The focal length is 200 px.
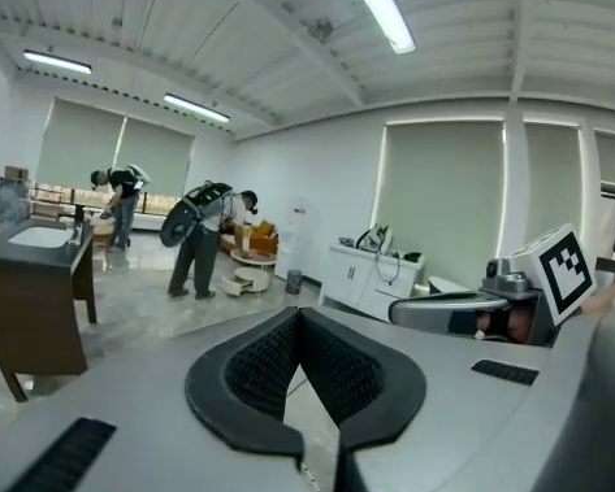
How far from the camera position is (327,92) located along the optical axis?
235.1 cm

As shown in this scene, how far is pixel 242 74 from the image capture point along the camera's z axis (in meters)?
2.036

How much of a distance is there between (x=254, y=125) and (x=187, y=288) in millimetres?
3709

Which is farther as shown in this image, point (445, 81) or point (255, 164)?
point (255, 164)

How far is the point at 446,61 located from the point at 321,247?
2923mm

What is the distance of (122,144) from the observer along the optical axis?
2.815m

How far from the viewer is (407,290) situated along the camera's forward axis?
5.917 feet

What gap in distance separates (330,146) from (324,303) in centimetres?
238.7

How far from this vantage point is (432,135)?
2053 millimetres

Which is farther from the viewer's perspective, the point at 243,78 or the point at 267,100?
the point at 267,100

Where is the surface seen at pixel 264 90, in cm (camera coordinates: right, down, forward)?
(-66.0, -242.0, 242.9)

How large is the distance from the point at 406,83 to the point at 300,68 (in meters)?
1.368

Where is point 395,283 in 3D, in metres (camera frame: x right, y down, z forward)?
(0.864, 0.386, 1.876)

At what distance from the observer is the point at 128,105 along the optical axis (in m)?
2.463

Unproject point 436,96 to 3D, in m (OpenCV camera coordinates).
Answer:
(1.567, -1.691, 1.679)

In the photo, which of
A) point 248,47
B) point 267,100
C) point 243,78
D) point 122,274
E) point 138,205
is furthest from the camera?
point 138,205

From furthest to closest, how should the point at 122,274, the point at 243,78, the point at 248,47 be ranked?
the point at 243,78
the point at 122,274
the point at 248,47

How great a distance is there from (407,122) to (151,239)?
500.6cm

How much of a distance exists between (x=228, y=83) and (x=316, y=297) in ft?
11.474

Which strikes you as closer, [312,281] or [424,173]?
[424,173]

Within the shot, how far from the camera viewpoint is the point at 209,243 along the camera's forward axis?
1.750 metres

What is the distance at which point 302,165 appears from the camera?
3261 millimetres

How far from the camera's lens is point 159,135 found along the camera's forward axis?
10.901 ft
